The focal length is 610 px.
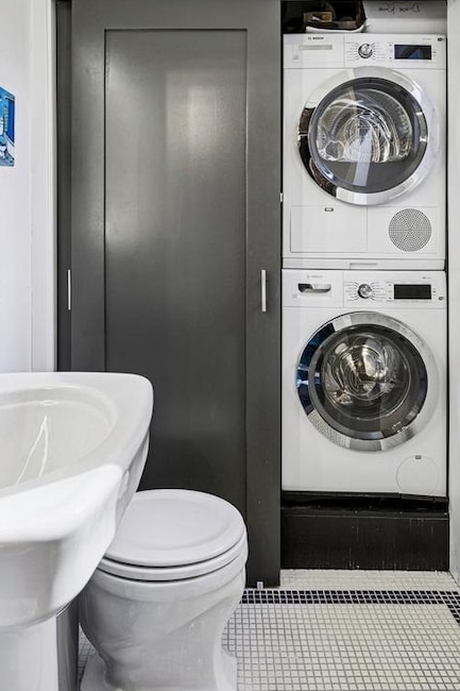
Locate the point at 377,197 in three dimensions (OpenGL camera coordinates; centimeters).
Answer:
(56, 57, -229)

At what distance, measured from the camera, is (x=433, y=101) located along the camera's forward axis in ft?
7.44

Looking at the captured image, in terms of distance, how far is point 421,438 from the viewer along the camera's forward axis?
2.40 meters

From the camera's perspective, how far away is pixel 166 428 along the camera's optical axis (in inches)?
91.3

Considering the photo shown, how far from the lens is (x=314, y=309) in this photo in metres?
2.37

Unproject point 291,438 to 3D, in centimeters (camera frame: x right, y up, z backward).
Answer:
(24, -35, -242)

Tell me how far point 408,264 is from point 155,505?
1303 mm

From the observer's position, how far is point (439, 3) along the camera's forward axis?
2.25 metres

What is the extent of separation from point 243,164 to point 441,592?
66.3 inches

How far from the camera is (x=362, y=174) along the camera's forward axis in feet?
7.49

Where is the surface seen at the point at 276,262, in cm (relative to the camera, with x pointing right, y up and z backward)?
(17, 31, -220)

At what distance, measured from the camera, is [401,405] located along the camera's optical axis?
241 centimetres

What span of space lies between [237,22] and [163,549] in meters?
1.75

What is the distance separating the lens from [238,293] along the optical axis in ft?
7.38

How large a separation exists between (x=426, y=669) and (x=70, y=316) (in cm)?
161

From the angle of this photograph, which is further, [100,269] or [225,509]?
[100,269]

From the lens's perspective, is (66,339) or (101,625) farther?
(66,339)

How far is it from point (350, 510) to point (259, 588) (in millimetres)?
442

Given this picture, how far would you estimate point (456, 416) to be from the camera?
2.33 meters

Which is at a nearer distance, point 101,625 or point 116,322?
point 101,625

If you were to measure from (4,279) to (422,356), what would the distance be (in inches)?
60.7
